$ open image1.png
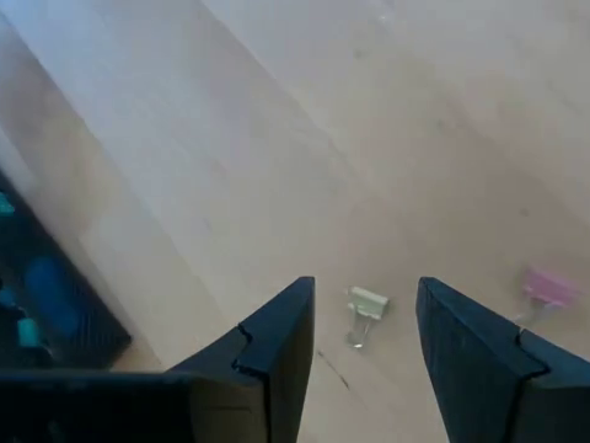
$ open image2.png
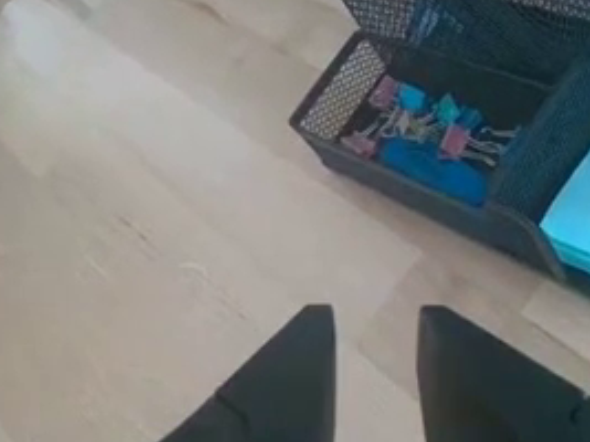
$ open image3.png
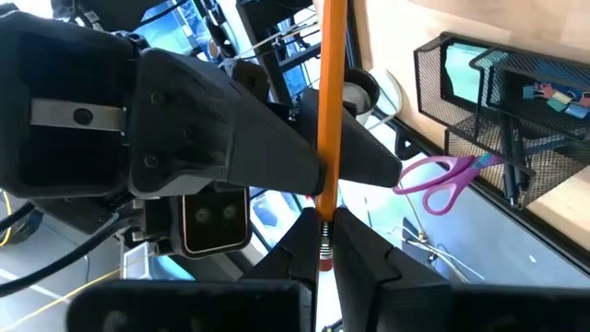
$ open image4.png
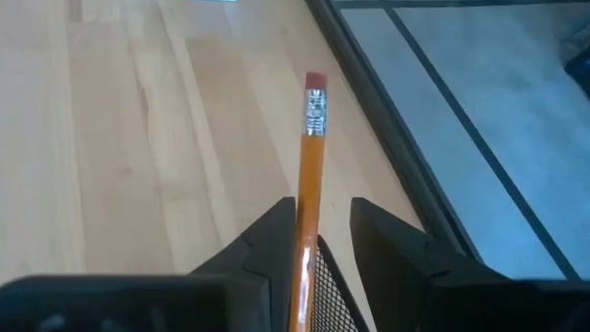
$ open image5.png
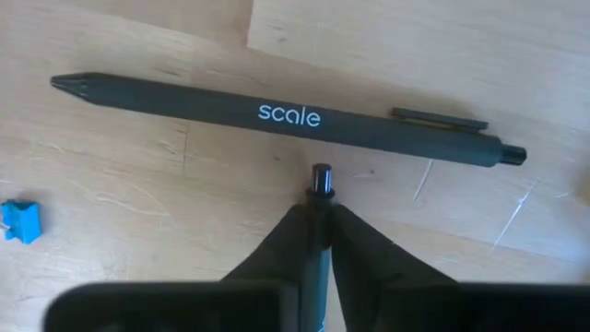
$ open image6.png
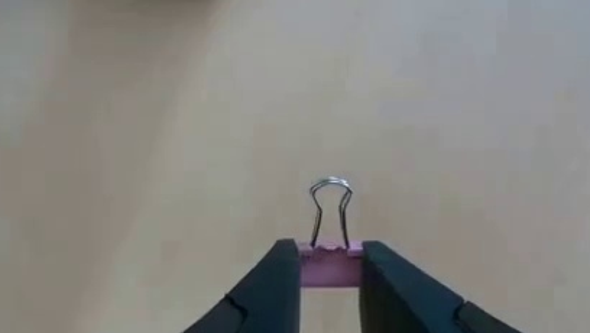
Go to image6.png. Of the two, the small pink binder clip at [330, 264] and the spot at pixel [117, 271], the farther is the spot at pixel [117, 271].
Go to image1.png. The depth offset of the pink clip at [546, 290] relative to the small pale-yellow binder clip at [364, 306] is -0.027 m.
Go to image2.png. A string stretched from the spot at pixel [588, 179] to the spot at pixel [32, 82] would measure 0.379 m.
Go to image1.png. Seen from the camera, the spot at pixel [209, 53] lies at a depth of 0.197 m.
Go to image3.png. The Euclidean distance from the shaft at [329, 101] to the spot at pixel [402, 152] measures 0.580 m.
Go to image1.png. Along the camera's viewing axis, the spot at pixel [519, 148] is 0.143 m out.
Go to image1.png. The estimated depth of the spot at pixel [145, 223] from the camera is 0.212 m.
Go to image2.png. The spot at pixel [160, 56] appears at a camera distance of 0.433 m.
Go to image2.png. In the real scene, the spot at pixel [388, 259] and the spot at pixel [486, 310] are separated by 0.048 m, point to point.
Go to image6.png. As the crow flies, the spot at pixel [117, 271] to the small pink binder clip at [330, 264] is 0.086 m.
